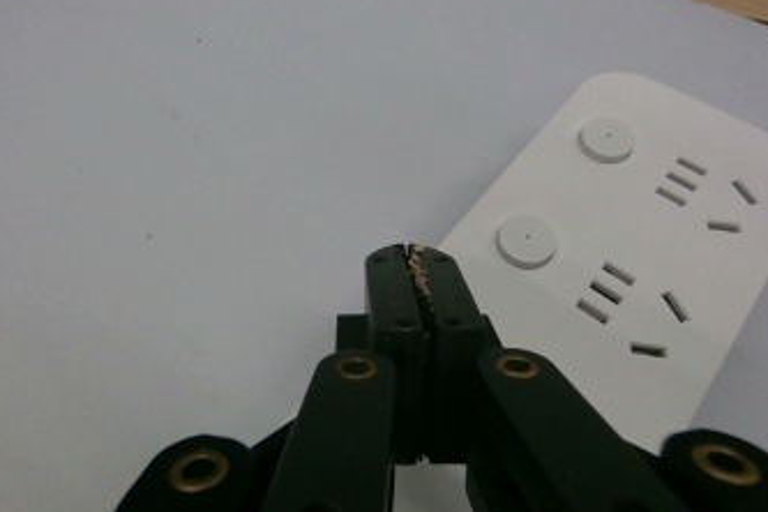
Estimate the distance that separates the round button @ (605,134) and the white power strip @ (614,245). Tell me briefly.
The straight-line distance between the round button @ (605,134) and the white power strip @ (614,245) is 1.4 in.
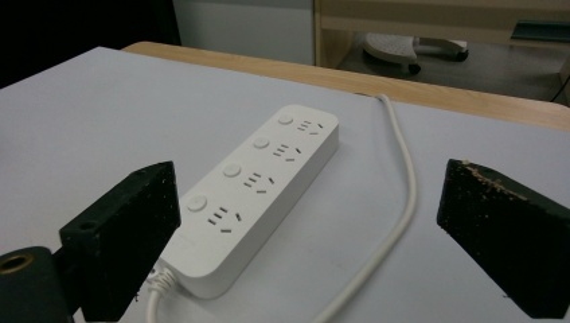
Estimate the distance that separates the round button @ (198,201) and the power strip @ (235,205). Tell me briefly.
The straight-line distance between the round button @ (198,201) and the power strip @ (235,205) is 1.2 in.
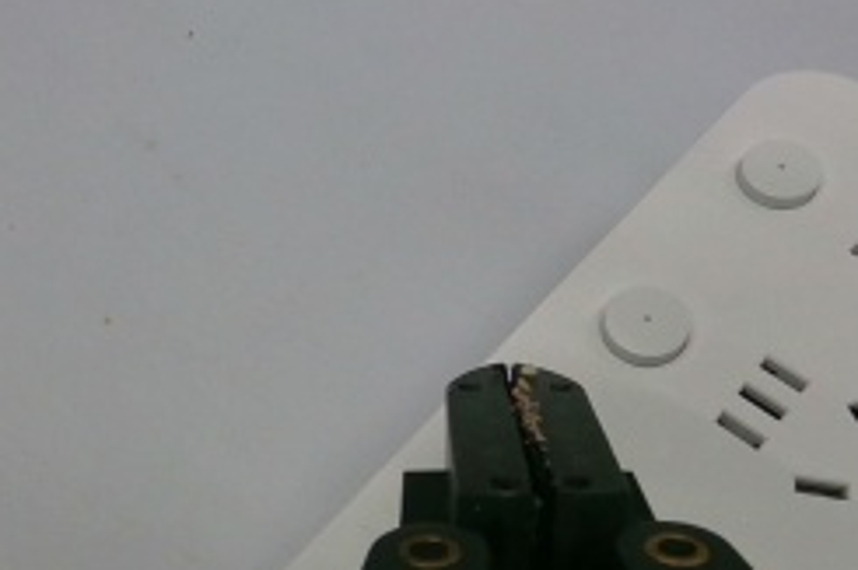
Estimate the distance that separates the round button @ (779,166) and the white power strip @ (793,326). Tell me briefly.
The straight-line distance between the round button @ (779,166) and the white power strip @ (793,326) is 1.4 in.
